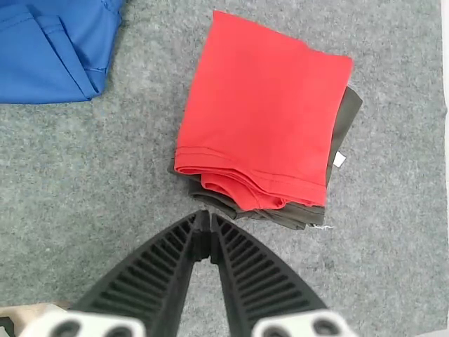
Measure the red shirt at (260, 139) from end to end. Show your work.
Physical size ≈ 18.6 cm
Edges: (235, 218), (293, 38)
Size in the image = √((293 − 235)² + (218 − 38)²) = 189 px
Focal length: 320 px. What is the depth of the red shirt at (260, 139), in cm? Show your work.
Distance = focal length × physical size / size in the image = 320 × 18.6 / 189 = 31.5 cm
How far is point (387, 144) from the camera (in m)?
0.401
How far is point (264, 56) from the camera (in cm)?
30.1
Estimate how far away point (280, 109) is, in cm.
29.3
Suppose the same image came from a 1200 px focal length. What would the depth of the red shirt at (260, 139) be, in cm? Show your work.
Distance = focal length × physical size / size in the image = 1200 × 18.6 / 189 = 118.1 cm
